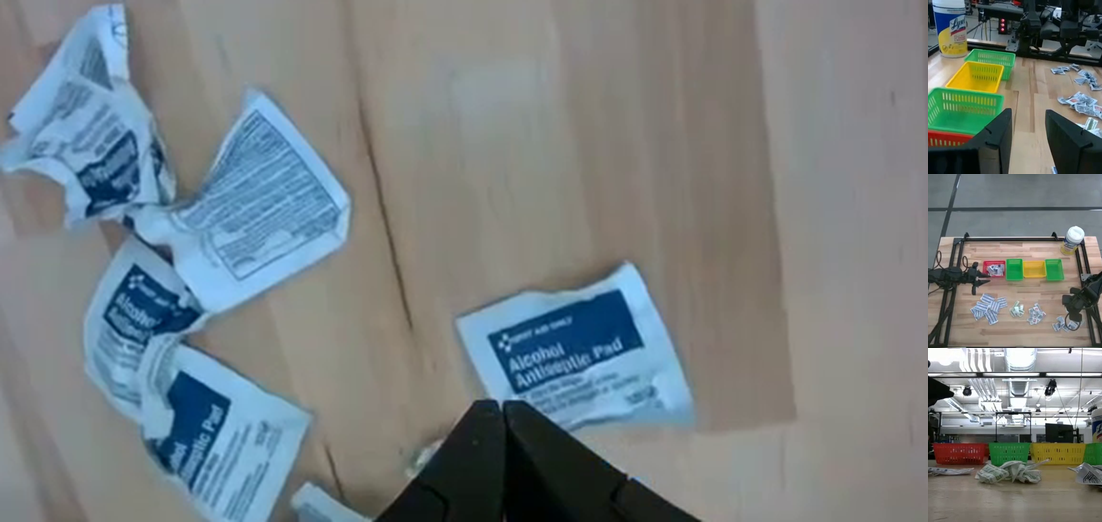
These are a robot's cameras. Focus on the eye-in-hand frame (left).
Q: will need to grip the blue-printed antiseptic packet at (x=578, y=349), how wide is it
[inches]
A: 2.0 in
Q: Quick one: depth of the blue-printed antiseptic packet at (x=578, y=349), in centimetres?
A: 16.3 cm
